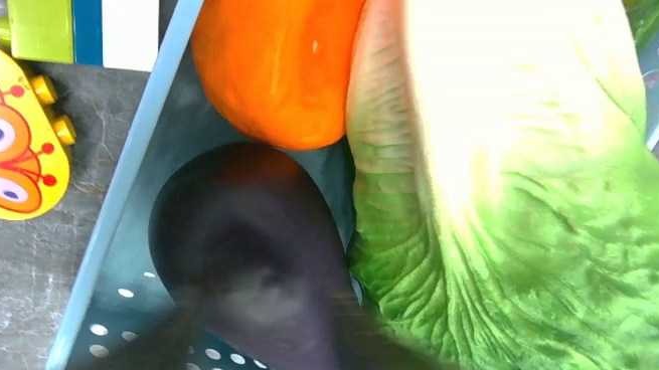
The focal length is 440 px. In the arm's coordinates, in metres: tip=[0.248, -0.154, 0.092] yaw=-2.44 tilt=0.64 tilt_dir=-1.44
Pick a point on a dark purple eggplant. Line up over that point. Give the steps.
Dark purple eggplant: pixel (244, 241)
Spot straight below the gripper: (262, 296)
Offset right in the image ≈ -0.001 m
Offset up in the image ≈ 0.016 m
Image right, in the arm's axes = (cos(yaw), sin(yaw)) = (cos(-2.44), sin(-2.44)) = (-0.764, -0.645)
Image up, in the arm's axes = (-sin(yaw), cos(yaw)) = (0.645, -0.764)
Move = offset right × image right + offset up × image up = -0.001 × (-0.764, -0.645) + 0.016 × (0.645, -0.764) = (0.011, -0.012) m
Goal = tip + move = (0.248, -0.154) + (0.011, -0.012) = (0.259, -0.166) m
Length of the move = √(0.011² + (-0.012)²) = 0.016 m
Lined up already (within 0.02 m)? 0.016 < 0.02, so yes
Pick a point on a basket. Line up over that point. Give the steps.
Basket: pixel (118, 301)
Spot straight below the gripper: (262, 296)
Offset right in the image ≈ -0.046 m
Offset up in the image ≈ -0.034 m
Image right, in the arm's axes = (cos(yaw), sin(yaw)) = (cos(-2.44), sin(-2.44)) = (-0.764, -0.645)
Image up, in the arm's axes = (-sin(yaw), cos(yaw)) = (0.645, -0.764)
Move = offset right × image right + offset up × image up = -0.046 × (-0.764, -0.645) + (-0.034) × (0.645, -0.764) = (0.013, 0.056) m
Goal = tip + move = (0.248, -0.154) + (0.013, 0.056) = (0.261, -0.098) m
Length of the move = √(0.013² + 0.056²) = 0.057 m
Lined up already (within 0.02 m)? 0.057 ≥ 0.02, so no
